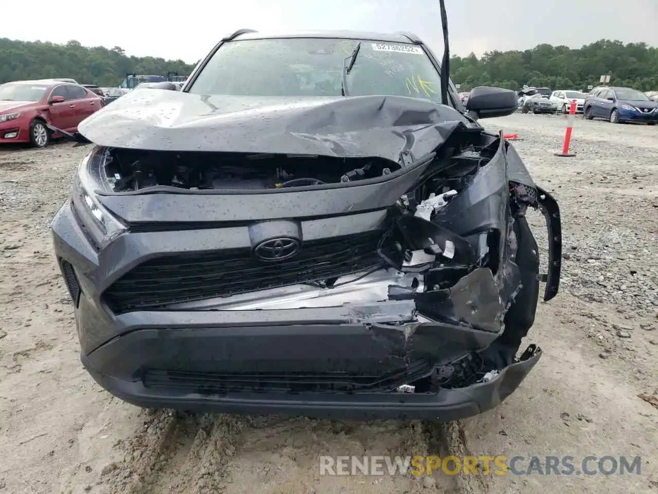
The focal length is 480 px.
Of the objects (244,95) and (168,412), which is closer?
(168,412)

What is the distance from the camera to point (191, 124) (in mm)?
1989

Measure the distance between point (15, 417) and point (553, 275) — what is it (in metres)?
2.63

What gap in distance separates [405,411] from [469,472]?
0.53m

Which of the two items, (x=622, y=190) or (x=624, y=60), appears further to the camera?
(x=624, y=60)

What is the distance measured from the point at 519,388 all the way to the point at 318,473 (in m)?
1.21

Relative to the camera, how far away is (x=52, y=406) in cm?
234

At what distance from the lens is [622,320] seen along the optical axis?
3213 millimetres

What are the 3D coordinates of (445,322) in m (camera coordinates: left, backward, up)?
(-0.39, -1.61, -0.25)

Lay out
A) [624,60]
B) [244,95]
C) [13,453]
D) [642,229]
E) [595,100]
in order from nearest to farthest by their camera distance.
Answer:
[13,453], [244,95], [642,229], [595,100], [624,60]

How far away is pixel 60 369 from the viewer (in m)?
2.64

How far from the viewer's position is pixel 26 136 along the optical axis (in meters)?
10.2

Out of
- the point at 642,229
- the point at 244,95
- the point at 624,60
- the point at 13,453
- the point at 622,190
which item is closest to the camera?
the point at 13,453

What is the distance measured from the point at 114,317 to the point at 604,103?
23003mm

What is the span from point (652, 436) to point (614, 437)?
0.59 ft

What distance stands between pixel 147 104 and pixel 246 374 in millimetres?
1516

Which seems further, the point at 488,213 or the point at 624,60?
the point at 624,60

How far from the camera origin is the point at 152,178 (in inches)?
84.1

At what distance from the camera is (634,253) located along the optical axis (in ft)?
14.3

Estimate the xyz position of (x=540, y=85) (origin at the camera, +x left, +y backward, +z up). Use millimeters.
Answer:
(-23949, -54750, 18348)

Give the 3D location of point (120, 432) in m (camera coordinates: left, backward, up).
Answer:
(0.93, -2.15, -0.83)

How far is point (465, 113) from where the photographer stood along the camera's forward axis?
2984mm

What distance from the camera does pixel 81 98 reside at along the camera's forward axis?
12.1m
